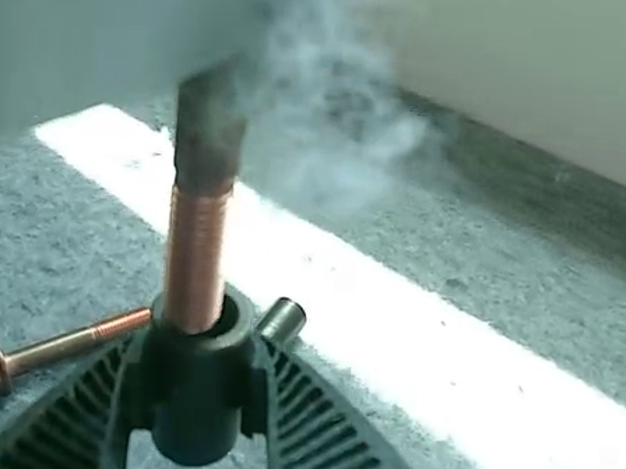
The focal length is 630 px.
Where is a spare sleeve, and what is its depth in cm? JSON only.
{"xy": [281, 317], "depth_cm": 27.1}
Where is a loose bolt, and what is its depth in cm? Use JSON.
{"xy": [56, 348], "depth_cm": 25.2}
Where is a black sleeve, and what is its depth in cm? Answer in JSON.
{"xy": [193, 383], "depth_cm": 11.5}
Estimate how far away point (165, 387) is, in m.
0.117
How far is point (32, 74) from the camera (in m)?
0.062
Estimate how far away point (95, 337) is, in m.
0.261
